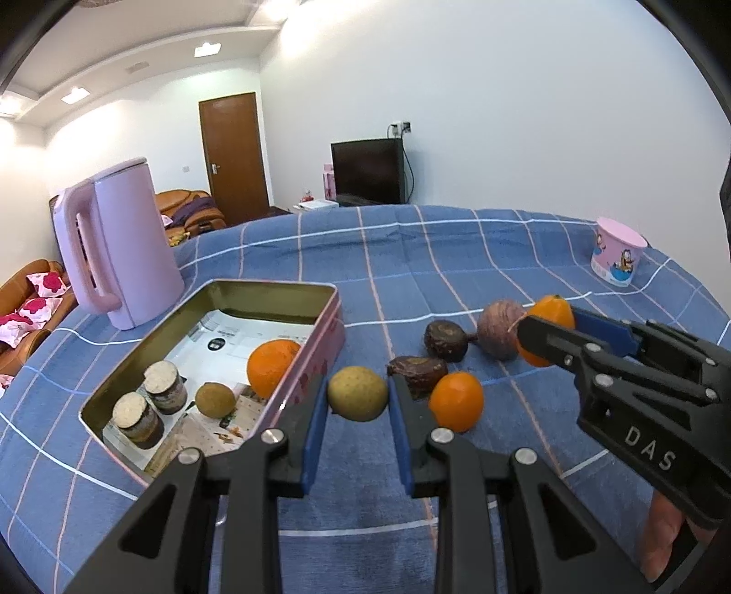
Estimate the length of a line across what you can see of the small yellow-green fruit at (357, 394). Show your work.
Physical span ≈ 2.3 cm
Edge pixels: (357, 366), (357, 421)
Span in the image = 421 - 366 = 55 px
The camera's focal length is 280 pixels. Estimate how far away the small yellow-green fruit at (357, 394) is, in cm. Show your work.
Distance from the camera = focal length × physical span / span in the image = 280 × 2.3 / 55 = 11.7 cm
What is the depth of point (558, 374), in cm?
18.6
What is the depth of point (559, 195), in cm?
87.2
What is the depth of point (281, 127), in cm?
290.4
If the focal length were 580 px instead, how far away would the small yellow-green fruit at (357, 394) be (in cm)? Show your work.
Distance from the camera = focal length × physical span / span in the image = 580 × 2.3 / 55 = 24.3 cm
